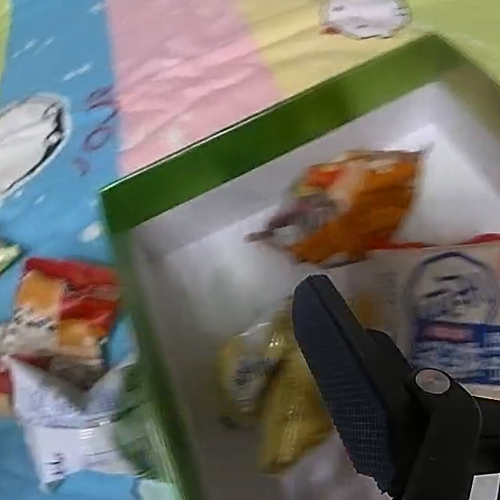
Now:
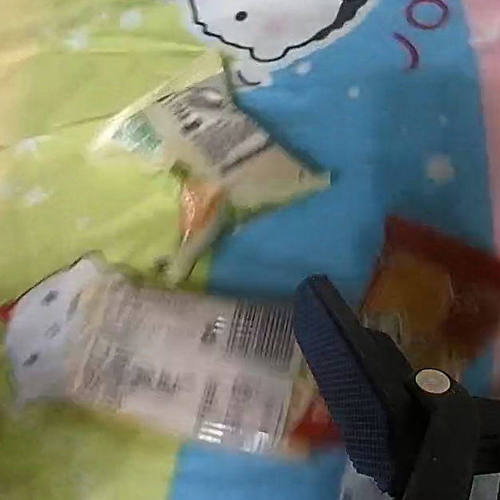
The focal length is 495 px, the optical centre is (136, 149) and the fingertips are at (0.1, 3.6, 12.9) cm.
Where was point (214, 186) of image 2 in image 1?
out of view
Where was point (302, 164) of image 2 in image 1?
[1, 243]
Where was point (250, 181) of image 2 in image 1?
out of view
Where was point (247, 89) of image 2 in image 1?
out of view
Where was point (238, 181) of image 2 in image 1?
out of view
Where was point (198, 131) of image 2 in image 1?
out of view
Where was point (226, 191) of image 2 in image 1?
out of view
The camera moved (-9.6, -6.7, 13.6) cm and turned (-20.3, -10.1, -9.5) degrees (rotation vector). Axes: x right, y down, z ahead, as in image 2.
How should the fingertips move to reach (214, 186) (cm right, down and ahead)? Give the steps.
Same point in image 1: out of view, so can't triangulate
Depth by eye: about 17.4 cm
Right of the camera = (x - centre x) * depth / focal length = (214 - 136) * 17.4 / 495 = 2.7 cm
Down from the camera = (y - centre y) * depth / focal length = (186 - 149) * 17.4 / 495 = 1.3 cm
Offset = (right, down, depth) - fingertips = (2.7, 1.3, 17.4) - (0.1, 3.6, 12.9) = (2.6, -2.3, 4.5) cm
If I closed now, would that point be between the fingertips? no
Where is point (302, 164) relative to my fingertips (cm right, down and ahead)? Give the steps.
Same point in image 1: (1, 243)
Lens distortion: too large to triangulate
Depth by eye: about 18.1 cm
Right of the camera: about 6.3 cm
Down from the camera: about 0.6 cm
Offset = (right, down, depth) - fingertips = (6.3, 0.6, 18.1) - (0.1, 3.6, 12.9) = (6.2, -3.0, 5.2) cm
If I closed now, would that point be between the fingertips? no
